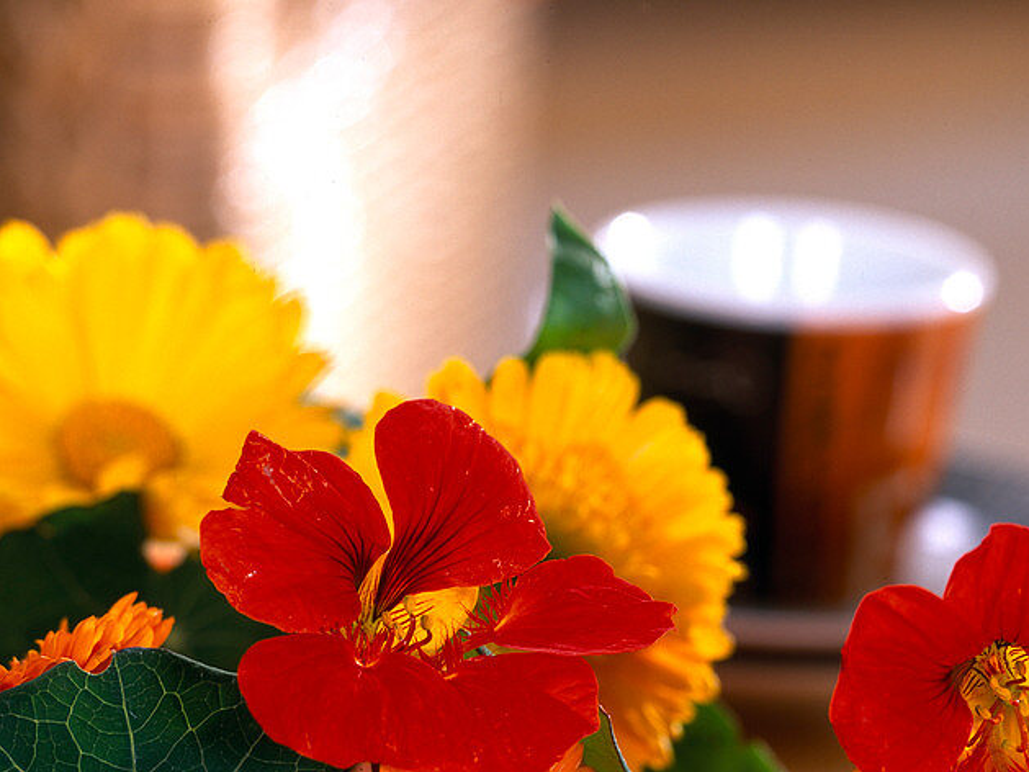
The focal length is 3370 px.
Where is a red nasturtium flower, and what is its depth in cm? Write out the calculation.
Position in the image: (416, 605)
Edges: (218, 511), (596, 691)
Size in the image = sqrt((596 - 218)^2 + (691 - 511)^2) = 419 px
Actual size: about 5.8 cm
Depth = focal length * actual size / size in the image = 3370 * 5.8 / 419 = 46.6 cm
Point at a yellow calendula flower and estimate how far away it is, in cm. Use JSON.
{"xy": [105, 375], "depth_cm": 58.2}
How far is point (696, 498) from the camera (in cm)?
54.8
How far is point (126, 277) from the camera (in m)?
0.58
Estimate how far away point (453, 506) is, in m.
0.47
